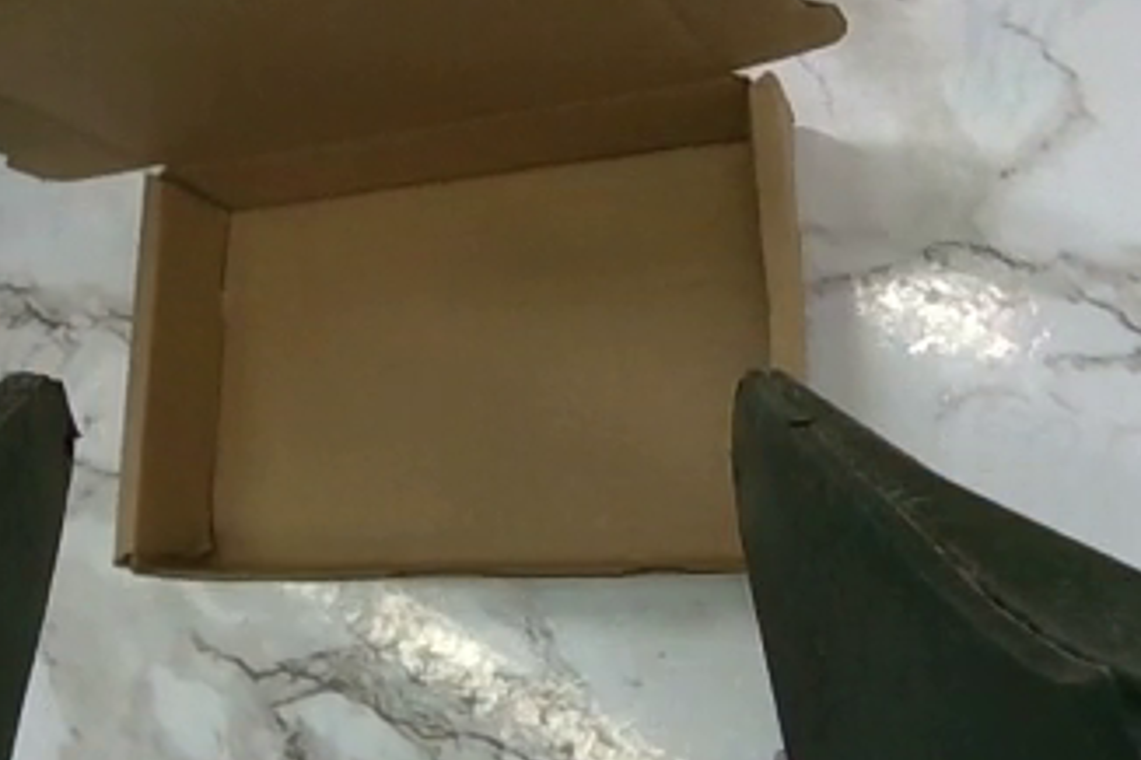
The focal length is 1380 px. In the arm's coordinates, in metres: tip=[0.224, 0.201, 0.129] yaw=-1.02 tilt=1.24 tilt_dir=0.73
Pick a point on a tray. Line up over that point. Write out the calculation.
Tray: at (477, 358)
Where the gripper would land: (708, 513)
Offset right in the image: about -0.043 m
Offset up in the image: about 0.033 m
Image right, in the arm's axes = (cos(yaw), sin(yaw)) = (cos(-1.02), sin(-1.02)) = (0.523, -0.852)
Image up, in the arm's axes = (-sin(yaw), cos(yaw)) = (0.852, 0.523)
Move = offset right * image right + offset up * image up = -0.043 * (0.523, -0.852) + 0.033 * (0.852, 0.523) = (0.006, 0.054) m
New position = tip + move = (0.224, 0.201) + (0.006, 0.054) = (0.230, 0.255) m
Distance to move = sqrt(0.006^2 + 0.054^2) = 0.054 m
Lined up before moving (within 0.02 m)? 0.054 >= 0.02, so no
